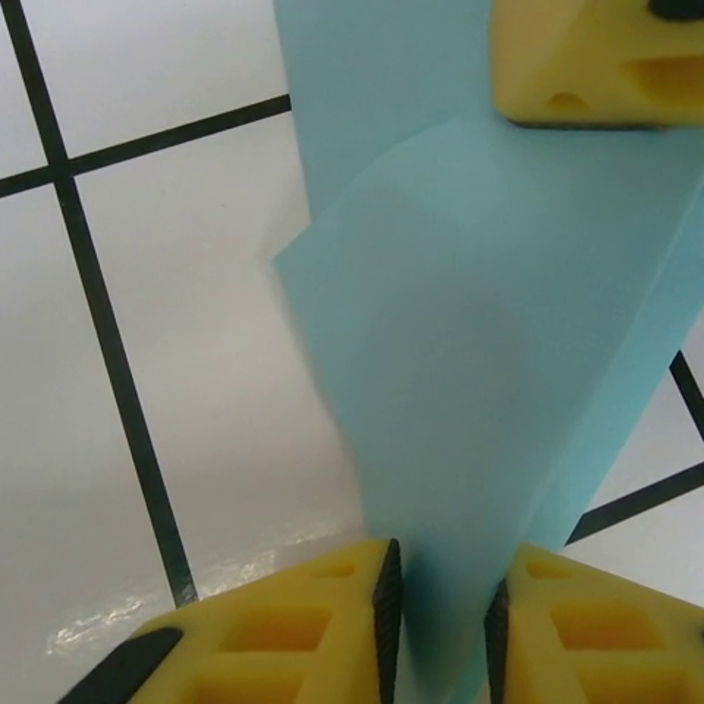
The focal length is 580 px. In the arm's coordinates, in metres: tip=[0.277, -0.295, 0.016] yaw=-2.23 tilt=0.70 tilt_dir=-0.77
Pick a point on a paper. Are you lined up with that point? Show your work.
Paper: at (511, 323)
Going straight down, the gripper lands at: (439, 562)
Error right in the image ≈ 0.013 m
Error up in the image ≈ 0.043 m
Image right, in the arm's axes = (cos(yaw), sin(yaw)) = (cos(-2.23), sin(-2.23)) = (-0.612, -0.790)
Image up, in the arm's axes = (-sin(yaw), cos(yaw)) = (0.790, -0.612)
Move = error right × image right + error up × image up = 0.013 × (-0.612, -0.790) + 0.043 × (0.790, -0.612) = (0.026, -0.037) m
New position = tip + move = (0.277, -0.295) + (0.026, -0.037) = (0.303, -0.332) m
Length of the move = √(0.026² + (-0.037)²) = 0.045 m
Lined up (within 0.02 m)? 0.045 ≥ 0.02, so no
